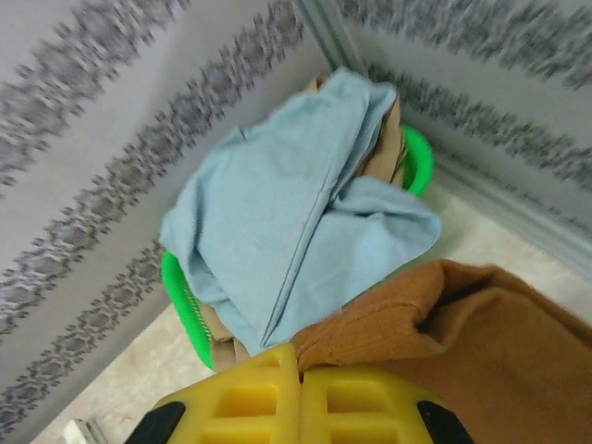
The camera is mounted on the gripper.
Operator: Is the surface at [294, 99] located more distant from the camera compared to the surface at [542, 121]?
Robot: Yep
Operator: Need the closer of the surface at [67, 410] and the surface at [389, 92] to the camera.
Robot: The surface at [389, 92]
Operator: nearer the camera? the surface at [462, 43] or the surface at [62, 150]
Robot: The surface at [462, 43]
Operator: Along the viewing direction, how far away is the surface at [76, 137]? (in inches)
Robot: 17.4 inches
Operator: Report the point-to-point distance between the surface at [62, 150] and the surface at [294, 99]. (in inches)
Robot: 11.8 inches
Operator: How far do you reckon the surface at [76, 137] is from the surface at [67, 410]? (in inches)
Robot: 20.1 inches
Operator: Based on this photo, what's the distance between the surface at [389, 92] and the surface at [462, 43]? (in inches)
Robot: 3.9 inches
